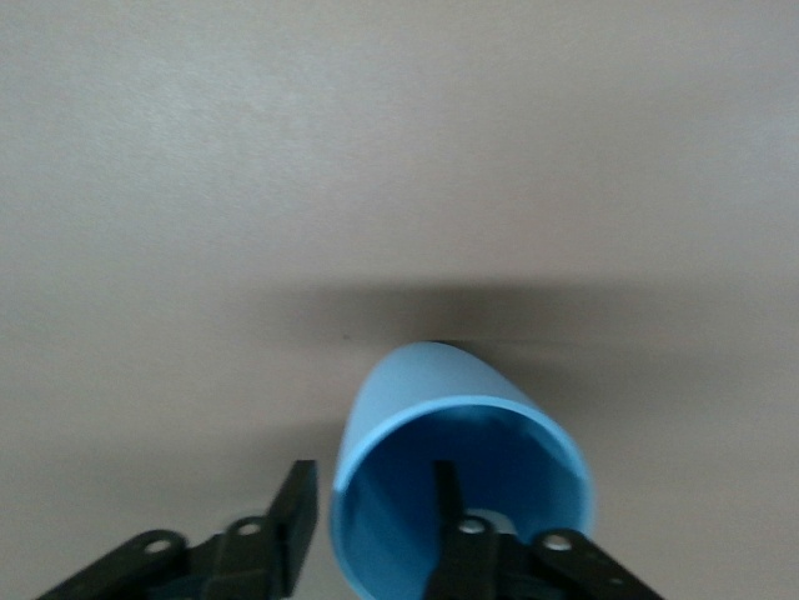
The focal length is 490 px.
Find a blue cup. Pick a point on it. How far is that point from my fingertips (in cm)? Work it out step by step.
Where the fingertips would meet: pixel (373, 488), depth ~ 16.4 cm
Blue cup: pixel (431, 405), depth ~ 13.6 cm
Forward = object depth - fingertip depth = 13.6 - 16.4 = -2.8 cm
Right of the fingertips ~ 1.8 cm
Down from the fingertips ~ -3.4 cm
Straight-line distance = sqrt(forward**2 + right**2 + down**2) = sqrt((-2.8)**2 + 1.8**2 + (-3.4)**2) = 4.8 cm
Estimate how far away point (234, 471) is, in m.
0.24
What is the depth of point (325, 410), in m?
0.23
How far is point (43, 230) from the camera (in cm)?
20.4
